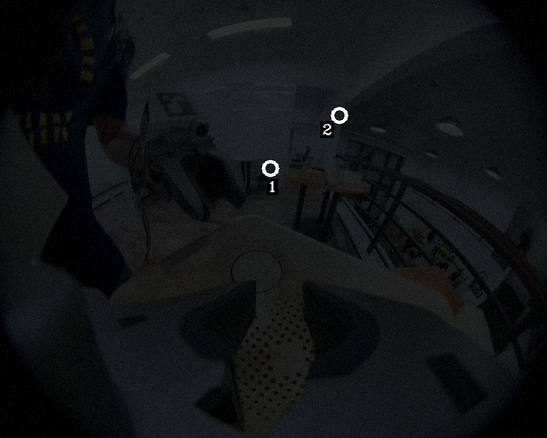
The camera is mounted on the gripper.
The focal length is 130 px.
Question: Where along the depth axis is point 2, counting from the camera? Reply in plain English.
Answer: About 2.14 m.

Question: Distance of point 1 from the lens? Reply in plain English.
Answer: Maybe 2.87 m.

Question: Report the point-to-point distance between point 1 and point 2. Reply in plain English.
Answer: Looks like 1.92 m.

